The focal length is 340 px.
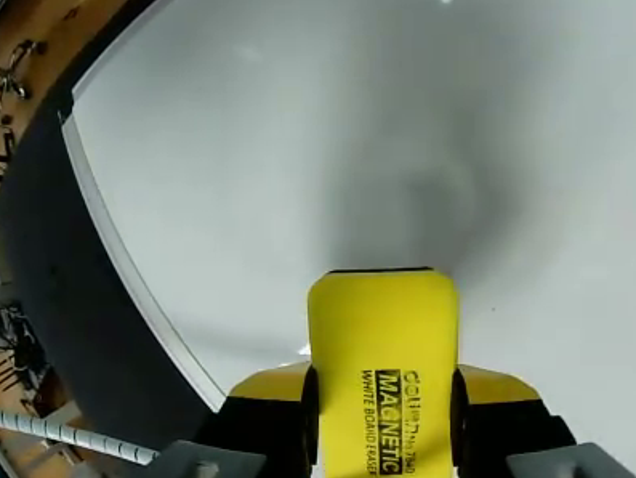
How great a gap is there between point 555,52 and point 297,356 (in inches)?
9.40

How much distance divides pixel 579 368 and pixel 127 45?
0.39 metres

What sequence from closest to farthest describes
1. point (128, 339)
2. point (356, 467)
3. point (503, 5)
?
point (356, 467)
point (503, 5)
point (128, 339)

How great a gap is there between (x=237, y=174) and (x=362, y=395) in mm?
133

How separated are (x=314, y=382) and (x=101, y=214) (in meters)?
0.20

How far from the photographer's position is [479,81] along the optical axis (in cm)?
15.5

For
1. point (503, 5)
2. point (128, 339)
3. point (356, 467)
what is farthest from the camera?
point (128, 339)

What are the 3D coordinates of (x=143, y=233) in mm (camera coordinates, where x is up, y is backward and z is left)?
(2, -196, 113)

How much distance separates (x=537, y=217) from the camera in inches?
6.05

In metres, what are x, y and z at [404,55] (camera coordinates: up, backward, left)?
(0.101, -0.162, -0.044)

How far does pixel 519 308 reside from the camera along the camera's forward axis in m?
0.16

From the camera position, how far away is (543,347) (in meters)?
0.16

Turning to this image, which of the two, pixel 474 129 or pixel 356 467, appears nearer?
pixel 356 467

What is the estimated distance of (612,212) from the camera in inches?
5.64

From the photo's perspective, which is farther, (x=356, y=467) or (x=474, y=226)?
(x=474, y=226)

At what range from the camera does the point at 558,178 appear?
15.0 centimetres

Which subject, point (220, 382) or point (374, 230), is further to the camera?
point (220, 382)

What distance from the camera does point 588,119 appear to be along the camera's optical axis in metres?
0.14

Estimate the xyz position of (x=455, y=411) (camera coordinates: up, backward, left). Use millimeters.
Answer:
(-50, -82, -37)

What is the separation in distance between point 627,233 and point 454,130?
0.13 m

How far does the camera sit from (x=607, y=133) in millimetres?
141

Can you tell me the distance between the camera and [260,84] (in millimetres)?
178
